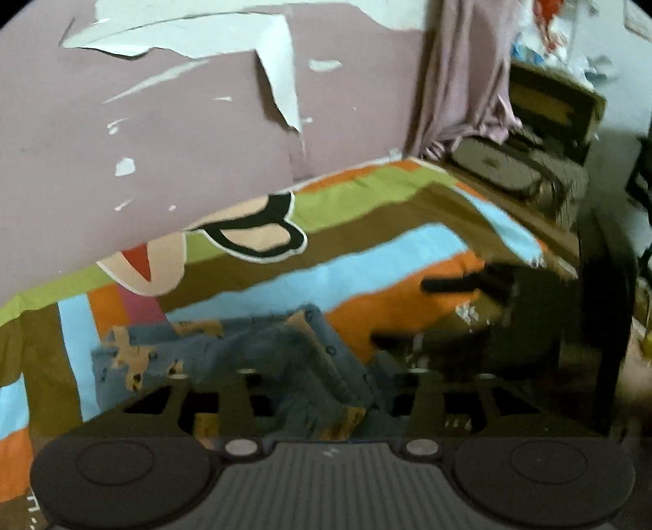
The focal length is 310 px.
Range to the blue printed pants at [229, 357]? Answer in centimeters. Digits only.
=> 22.2
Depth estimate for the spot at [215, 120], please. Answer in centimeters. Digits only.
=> 38.1
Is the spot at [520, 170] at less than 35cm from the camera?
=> no
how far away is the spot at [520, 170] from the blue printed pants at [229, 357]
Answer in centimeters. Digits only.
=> 66.5
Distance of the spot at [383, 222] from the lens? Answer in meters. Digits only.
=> 0.450
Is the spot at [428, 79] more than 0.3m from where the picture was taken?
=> yes
